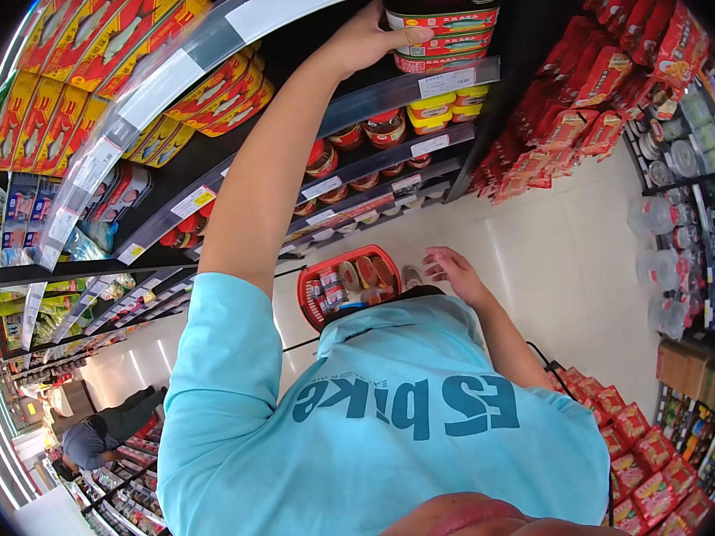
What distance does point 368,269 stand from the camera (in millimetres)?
1225

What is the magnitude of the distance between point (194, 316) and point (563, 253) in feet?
5.447

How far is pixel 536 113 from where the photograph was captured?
357 mm

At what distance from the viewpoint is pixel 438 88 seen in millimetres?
330

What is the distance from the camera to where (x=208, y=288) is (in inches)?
9.41

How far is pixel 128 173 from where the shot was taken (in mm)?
360

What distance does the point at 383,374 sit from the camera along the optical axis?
1.054 feet

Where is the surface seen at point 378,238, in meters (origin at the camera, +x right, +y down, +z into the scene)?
(0.121, -0.167, 1.547)

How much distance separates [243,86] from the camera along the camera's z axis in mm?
296

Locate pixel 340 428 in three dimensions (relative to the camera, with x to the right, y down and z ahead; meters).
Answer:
(-0.015, 0.145, 0.217)

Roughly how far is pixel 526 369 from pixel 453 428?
10.32 inches

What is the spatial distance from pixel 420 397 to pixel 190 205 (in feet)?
1.549

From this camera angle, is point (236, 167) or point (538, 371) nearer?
point (236, 167)

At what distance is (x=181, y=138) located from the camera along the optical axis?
38.1cm

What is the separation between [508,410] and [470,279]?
0.288m

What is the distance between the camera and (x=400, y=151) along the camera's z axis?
57.1 cm

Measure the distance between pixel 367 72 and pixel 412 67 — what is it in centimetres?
6.3

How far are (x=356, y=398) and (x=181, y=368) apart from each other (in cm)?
17.5

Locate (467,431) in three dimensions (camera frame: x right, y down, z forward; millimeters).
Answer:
(107, 159, 217)
